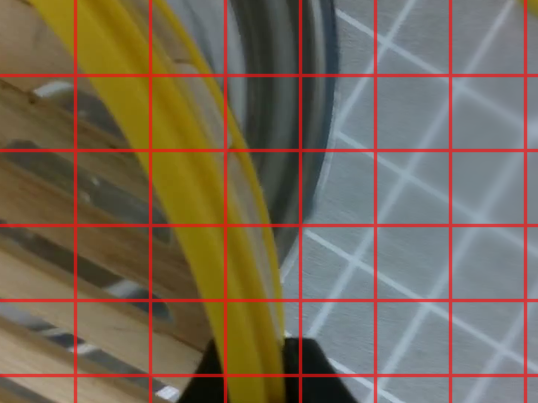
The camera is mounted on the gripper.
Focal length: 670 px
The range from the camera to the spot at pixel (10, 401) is 0.119 m.
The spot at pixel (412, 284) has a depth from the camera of 0.302 m.
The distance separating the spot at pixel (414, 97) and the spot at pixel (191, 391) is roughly 0.233 m.
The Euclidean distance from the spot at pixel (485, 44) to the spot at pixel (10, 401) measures 0.254 m.
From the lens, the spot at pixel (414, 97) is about 0.302 m away.
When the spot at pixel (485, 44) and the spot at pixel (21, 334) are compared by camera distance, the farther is the spot at pixel (485, 44).
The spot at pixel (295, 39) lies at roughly 0.271 m from the camera.
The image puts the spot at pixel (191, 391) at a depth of 0.093 m.
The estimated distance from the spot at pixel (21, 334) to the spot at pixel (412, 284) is 0.216 m.
